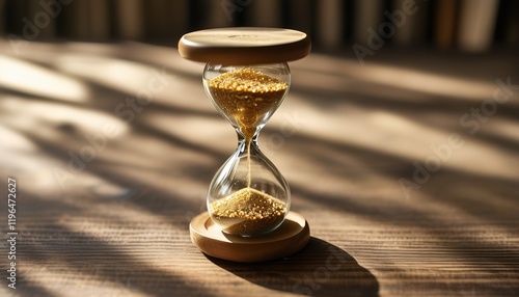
(1) Compute the norm of the vector from the wooden base seen at x=250, y=244 to the point at x=244, y=177.
Solution: Around 5.2 centimetres
(2) What is the distance between the camera and the hourglass seen at x=247, y=169?
Solution: Around 78.8 centimetres
(3) Depth of the point at x=244, y=177 from the viewer?
Solution: Around 78.9 centimetres
